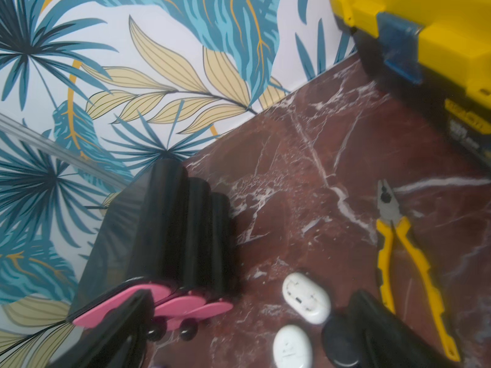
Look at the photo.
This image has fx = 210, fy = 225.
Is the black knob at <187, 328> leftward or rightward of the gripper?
left
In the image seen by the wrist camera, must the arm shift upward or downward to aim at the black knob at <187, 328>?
down
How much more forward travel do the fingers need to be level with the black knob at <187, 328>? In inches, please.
approx. 5.3 inches
